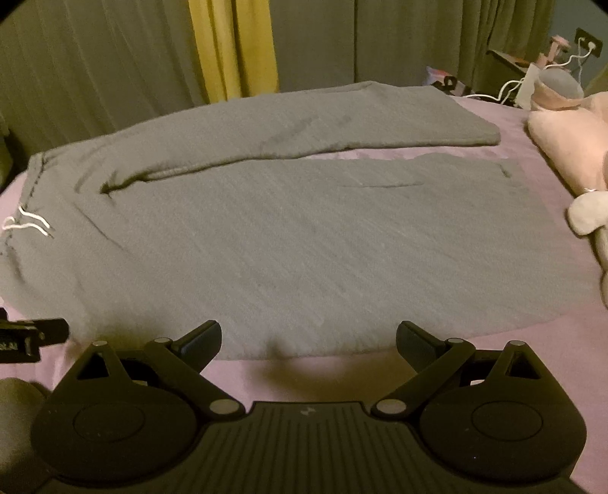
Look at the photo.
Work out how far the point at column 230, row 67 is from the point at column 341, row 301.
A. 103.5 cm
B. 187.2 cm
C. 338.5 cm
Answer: A. 103.5 cm
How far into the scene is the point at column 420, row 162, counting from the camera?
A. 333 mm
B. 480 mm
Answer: A. 333 mm
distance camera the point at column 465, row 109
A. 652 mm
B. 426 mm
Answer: B. 426 mm
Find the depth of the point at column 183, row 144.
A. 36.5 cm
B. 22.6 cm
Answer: A. 36.5 cm
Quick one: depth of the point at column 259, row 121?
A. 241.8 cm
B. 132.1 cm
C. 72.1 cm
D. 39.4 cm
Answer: D. 39.4 cm
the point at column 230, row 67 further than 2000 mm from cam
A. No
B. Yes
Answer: A. No
